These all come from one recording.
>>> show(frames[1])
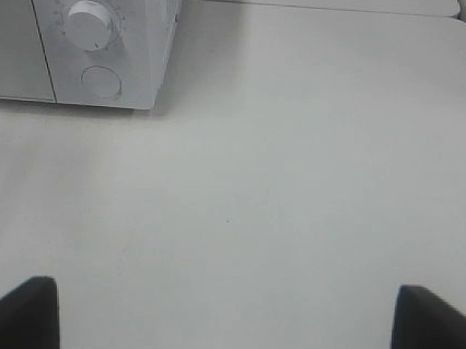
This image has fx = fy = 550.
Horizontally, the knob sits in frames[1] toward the left.
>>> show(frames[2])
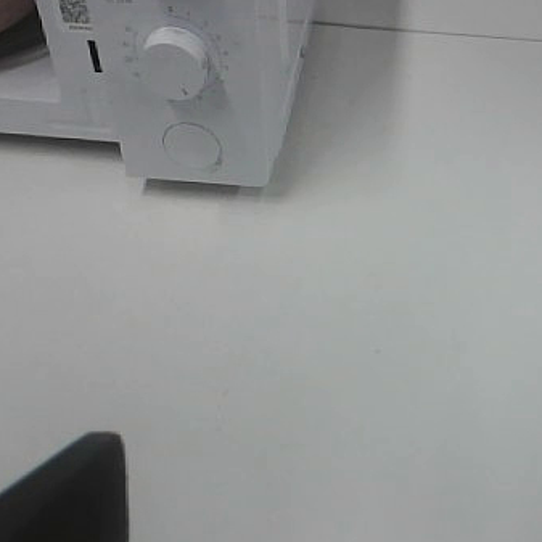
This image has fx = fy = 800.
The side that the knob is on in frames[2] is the left.
